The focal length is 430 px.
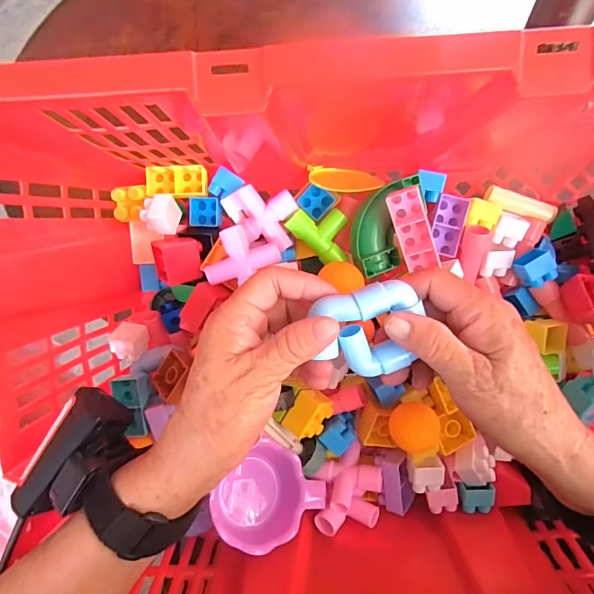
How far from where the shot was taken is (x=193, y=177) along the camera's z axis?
14.09 inches

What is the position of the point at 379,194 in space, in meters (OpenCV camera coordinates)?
(0.063, -0.079, 0.328)

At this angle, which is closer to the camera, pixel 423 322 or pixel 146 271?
pixel 423 322

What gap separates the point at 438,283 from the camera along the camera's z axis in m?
0.242

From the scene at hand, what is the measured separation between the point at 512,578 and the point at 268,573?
161 millimetres

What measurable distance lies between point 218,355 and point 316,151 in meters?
0.204

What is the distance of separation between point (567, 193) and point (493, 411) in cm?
23.5

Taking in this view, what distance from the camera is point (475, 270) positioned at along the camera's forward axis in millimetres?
342

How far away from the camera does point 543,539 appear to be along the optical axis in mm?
320

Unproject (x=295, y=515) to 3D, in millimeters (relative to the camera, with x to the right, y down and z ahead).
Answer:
(-1, 163, 319)

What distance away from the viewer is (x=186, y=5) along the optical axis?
2.002 feet

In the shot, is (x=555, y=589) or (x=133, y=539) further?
(x=555, y=589)

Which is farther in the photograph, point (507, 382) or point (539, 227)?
point (539, 227)

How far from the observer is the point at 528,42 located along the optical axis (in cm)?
19.5

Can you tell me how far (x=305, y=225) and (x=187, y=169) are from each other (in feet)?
0.360

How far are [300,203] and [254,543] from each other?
26.1 centimetres

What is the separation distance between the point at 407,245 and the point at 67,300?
253mm

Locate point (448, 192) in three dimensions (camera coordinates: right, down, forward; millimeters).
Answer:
(127, -87, 358)

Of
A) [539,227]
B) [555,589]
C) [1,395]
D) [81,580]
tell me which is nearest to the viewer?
[81,580]

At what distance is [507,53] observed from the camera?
0.197 m

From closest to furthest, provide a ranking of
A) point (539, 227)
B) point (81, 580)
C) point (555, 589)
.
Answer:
point (81, 580) → point (555, 589) → point (539, 227)

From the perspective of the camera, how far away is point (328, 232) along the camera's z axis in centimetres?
33.8

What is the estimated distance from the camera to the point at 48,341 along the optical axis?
0.285 metres
